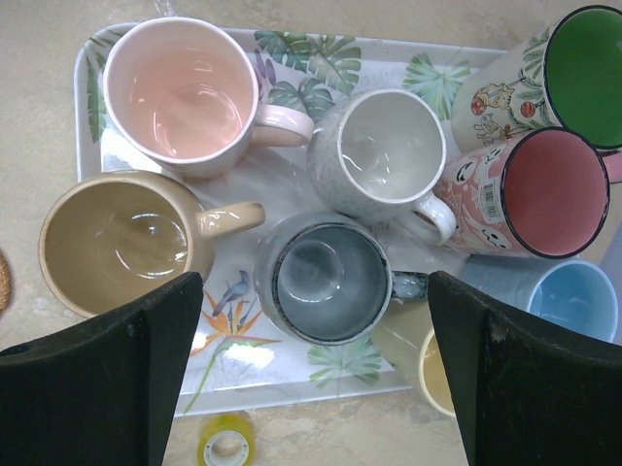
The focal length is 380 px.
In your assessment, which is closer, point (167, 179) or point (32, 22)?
point (167, 179)

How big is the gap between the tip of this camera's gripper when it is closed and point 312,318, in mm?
157

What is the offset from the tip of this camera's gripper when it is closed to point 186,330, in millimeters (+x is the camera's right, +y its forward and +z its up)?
(-45, -17, -16)

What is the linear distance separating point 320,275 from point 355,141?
12.0cm

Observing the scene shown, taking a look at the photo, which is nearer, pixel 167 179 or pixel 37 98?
pixel 167 179

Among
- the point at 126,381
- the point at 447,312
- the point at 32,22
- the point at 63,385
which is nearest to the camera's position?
the point at 63,385

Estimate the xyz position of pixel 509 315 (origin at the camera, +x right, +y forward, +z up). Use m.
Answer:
(0.049, 0.097, -0.020)

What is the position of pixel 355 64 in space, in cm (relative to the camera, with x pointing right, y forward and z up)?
(3.3, 33.5, 15.3)

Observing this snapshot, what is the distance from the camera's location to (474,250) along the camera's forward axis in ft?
0.987

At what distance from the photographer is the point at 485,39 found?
371 mm

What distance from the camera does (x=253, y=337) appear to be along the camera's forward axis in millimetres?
322

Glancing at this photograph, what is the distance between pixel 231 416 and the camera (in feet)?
1.059

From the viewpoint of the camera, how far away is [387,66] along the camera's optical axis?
343mm

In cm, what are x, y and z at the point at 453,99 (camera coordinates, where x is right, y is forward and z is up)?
(12.9, 35.9, 13.1)

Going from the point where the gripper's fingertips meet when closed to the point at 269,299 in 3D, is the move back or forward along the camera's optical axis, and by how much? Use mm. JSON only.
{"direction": "forward", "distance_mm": 94}

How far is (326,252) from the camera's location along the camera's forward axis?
32.0 cm

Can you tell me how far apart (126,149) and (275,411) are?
0.826 feet

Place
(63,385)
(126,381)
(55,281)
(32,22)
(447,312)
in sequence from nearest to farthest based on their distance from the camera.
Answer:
(63,385)
(126,381)
(447,312)
(55,281)
(32,22)

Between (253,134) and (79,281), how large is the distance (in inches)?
5.57

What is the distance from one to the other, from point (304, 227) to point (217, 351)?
14.7cm

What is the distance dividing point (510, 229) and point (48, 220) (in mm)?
272

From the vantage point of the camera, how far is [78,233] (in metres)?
0.236

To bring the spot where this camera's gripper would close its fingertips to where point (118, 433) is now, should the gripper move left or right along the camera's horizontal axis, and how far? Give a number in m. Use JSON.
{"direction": "left", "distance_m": 0.045}

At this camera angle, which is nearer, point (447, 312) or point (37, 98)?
point (447, 312)

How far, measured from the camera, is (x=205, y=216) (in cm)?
23.7

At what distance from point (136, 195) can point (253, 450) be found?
225 mm

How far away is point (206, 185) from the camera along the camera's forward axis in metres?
0.312
